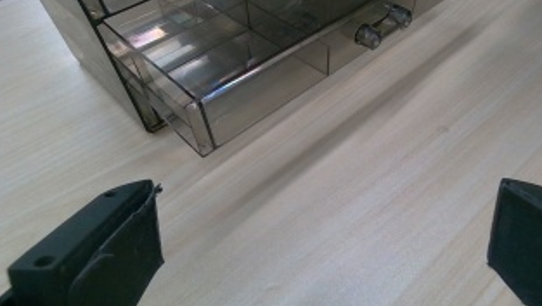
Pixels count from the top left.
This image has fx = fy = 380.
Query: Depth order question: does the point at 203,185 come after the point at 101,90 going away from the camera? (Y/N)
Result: N
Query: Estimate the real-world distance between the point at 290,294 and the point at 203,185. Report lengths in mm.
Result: Approximately 76 millimeters
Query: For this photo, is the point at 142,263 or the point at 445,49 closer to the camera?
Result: The point at 142,263
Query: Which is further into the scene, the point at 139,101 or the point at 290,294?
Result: The point at 139,101
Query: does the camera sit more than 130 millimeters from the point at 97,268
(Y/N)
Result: N
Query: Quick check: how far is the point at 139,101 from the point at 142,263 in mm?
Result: Approximately 146 millimeters
